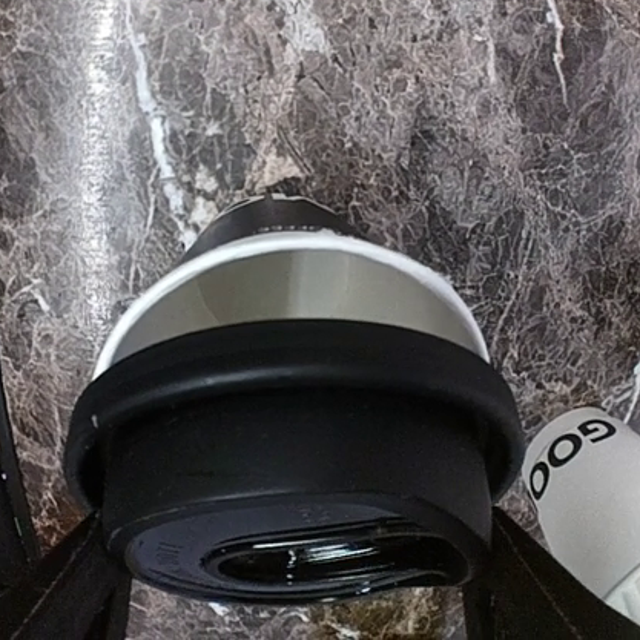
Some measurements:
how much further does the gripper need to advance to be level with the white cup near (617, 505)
0.054 m

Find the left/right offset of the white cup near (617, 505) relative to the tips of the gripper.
0.132 m right

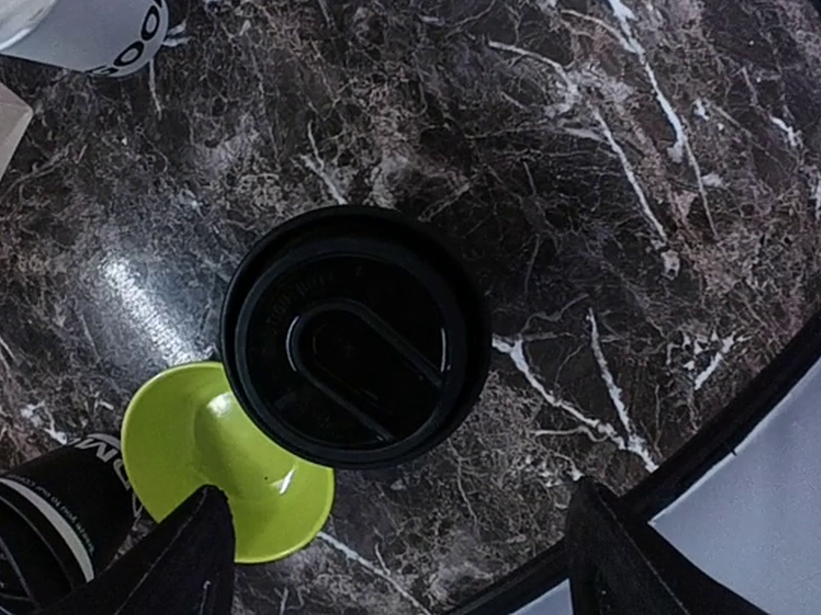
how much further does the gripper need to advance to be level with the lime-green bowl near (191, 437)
0.131 m

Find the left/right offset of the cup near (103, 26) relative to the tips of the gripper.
0.141 m left

